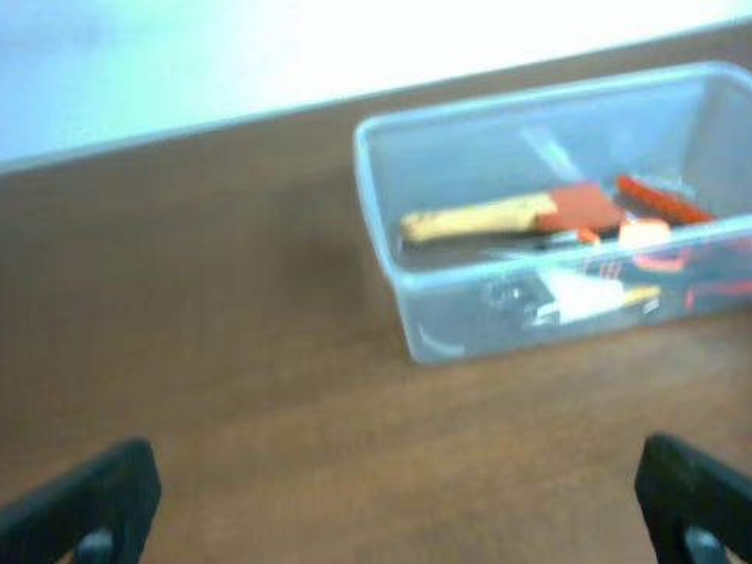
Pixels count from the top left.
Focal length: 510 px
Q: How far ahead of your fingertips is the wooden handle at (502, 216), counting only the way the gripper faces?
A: 0.332 m
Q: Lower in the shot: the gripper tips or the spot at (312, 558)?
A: the spot at (312, 558)
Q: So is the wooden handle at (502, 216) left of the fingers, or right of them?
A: right
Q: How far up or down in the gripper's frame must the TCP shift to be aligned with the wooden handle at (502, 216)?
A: down: 0.064 m
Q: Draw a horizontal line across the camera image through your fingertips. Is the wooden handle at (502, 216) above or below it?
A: above
